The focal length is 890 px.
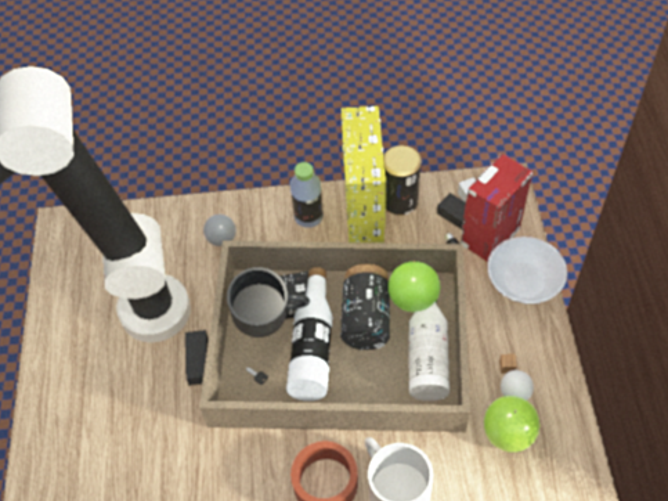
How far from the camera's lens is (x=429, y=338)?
4.545 ft

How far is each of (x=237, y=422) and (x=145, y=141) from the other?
4.811ft

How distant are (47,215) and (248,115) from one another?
114.5cm

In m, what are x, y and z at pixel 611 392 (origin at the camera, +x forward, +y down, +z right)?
(1.868, 0.301, 0.591)

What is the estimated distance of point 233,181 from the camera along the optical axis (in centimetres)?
255.3

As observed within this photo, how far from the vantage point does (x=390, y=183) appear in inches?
60.14

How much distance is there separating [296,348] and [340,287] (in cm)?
19.1

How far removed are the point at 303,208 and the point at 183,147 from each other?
117.7cm

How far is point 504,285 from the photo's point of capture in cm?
150.1

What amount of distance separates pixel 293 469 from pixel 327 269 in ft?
1.229

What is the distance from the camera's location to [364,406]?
131.6 cm

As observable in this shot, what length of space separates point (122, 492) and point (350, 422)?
35.3cm

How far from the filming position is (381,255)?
1488 millimetres

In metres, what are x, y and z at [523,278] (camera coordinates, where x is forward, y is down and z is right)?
(1.510, 0.048, 0.324)

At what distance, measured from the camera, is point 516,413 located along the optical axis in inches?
51.05

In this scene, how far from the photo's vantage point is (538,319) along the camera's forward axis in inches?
57.87

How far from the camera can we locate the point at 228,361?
4.748 ft

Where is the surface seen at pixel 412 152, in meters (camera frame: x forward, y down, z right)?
(1.522, -0.167, 0.135)
